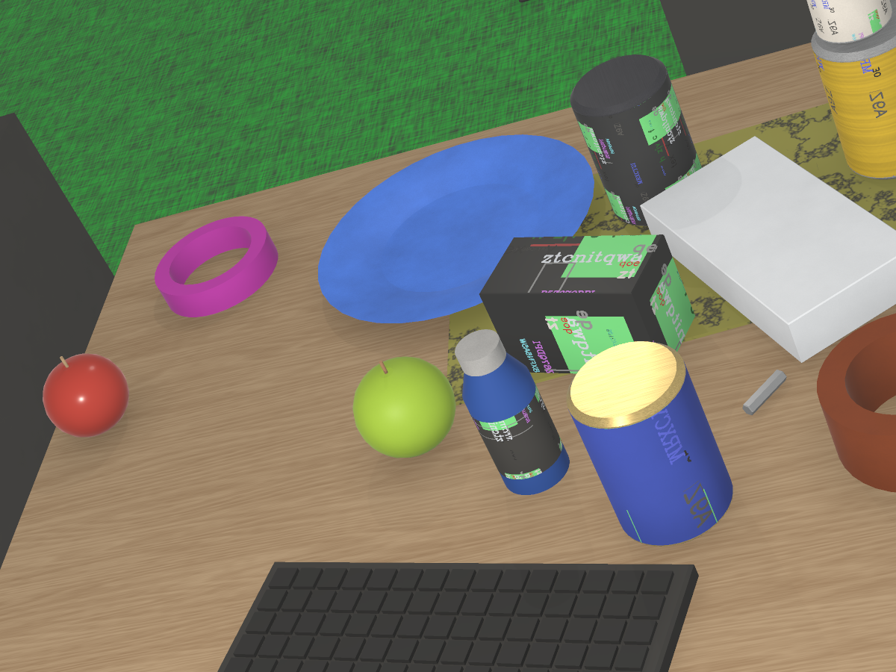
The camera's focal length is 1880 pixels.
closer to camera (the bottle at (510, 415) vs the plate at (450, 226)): the bottle
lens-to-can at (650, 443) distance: 1.10 metres
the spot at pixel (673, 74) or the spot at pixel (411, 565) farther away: the spot at pixel (673, 74)
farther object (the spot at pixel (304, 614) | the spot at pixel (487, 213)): the spot at pixel (487, 213)
